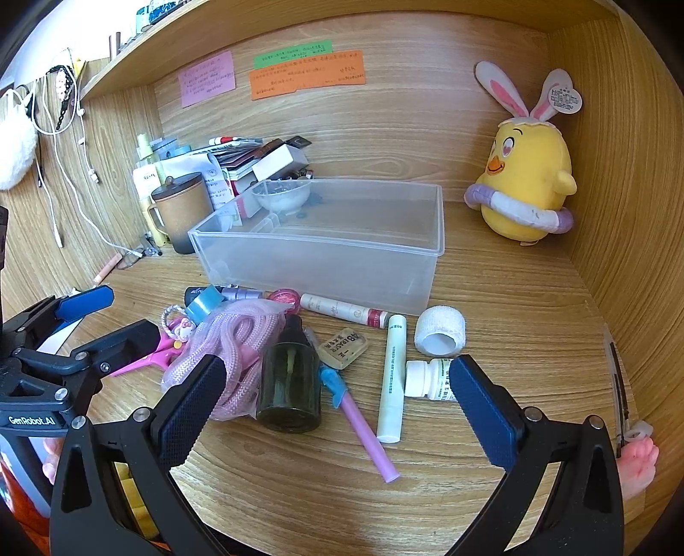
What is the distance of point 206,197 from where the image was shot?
360 millimetres

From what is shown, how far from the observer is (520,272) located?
0.864 ft

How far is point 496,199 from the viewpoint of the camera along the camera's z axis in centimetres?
25.5

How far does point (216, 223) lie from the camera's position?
291 mm

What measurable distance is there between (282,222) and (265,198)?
49 mm

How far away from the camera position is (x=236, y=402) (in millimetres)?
153

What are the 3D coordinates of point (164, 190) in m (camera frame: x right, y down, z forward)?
(-0.252, -0.135, 0.309)

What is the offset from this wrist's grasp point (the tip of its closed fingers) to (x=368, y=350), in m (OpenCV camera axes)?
(0.024, 0.019, 0.082)

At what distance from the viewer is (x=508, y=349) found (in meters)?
0.189

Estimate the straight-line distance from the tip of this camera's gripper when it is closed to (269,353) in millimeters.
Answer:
66

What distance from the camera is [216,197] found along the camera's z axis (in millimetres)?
405

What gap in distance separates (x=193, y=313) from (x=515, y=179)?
1.230 feet

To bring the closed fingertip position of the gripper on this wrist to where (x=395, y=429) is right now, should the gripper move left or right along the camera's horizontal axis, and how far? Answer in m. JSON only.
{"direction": "right", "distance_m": 0.035}

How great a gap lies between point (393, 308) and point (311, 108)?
0.366 meters

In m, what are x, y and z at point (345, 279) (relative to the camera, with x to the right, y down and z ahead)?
(0.007, -0.003, 0.232)

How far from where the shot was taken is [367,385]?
18.6 centimetres

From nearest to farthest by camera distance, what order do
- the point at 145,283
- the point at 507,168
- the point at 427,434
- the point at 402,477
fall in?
the point at 402,477, the point at 427,434, the point at 507,168, the point at 145,283

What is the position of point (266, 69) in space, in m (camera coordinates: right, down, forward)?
(-0.124, -0.377, 0.341)

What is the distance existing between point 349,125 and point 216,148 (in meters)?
0.224

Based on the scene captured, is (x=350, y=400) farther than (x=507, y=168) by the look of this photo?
No

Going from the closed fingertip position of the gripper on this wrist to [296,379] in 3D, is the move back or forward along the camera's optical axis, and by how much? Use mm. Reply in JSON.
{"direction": "forward", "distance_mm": 26}

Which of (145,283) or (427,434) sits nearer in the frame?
(427,434)

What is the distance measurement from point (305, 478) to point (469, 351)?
0.521 ft

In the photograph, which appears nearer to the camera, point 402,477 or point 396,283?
point 402,477

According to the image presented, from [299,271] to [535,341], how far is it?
23.3 centimetres

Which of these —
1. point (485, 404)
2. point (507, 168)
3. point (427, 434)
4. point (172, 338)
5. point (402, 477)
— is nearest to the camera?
point (485, 404)

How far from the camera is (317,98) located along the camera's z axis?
0.367 meters
